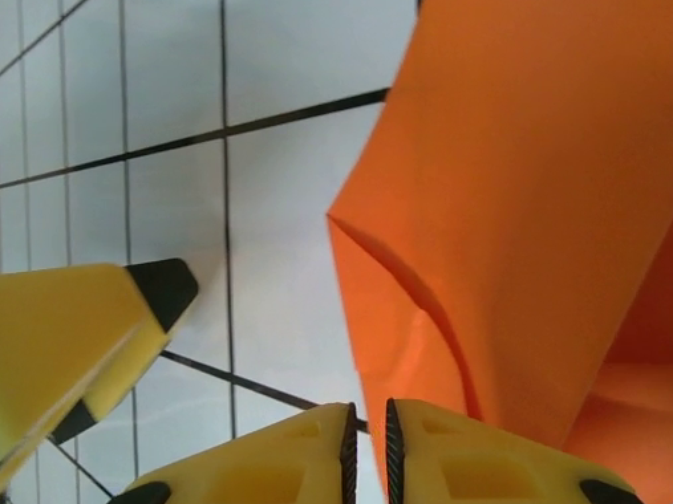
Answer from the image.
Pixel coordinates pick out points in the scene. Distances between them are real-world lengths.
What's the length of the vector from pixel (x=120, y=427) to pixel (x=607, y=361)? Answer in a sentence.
Measured in 3D, the distance from pixel (x=120, y=427) to pixel (x=607, y=361) is 28.4 cm.
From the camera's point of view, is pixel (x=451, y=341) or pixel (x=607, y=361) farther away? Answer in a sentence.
Of the two, pixel (x=607, y=361) and pixel (x=451, y=341), the farther is pixel (x=451, y=341).
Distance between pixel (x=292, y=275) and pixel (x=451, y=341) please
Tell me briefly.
The straight-line distance between pixel (x=292, y=275) and pixel (x=451, y=341) is 7.1 cm.
